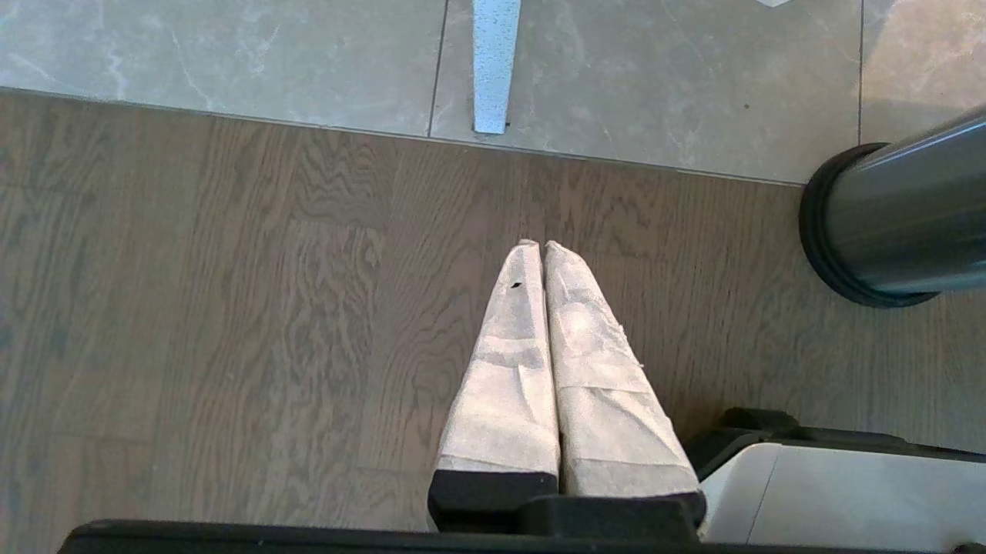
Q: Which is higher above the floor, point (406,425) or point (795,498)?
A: point (795,498)
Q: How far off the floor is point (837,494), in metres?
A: around 0.254 m
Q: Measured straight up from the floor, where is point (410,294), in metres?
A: around 0.000 m
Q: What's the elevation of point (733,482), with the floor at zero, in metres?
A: around 0.252 m
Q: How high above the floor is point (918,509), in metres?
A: around 0.254 m
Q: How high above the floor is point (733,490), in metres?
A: around 0.252 m
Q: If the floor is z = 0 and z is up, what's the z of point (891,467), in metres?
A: around 0.255 m
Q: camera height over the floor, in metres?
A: around 0.671 m
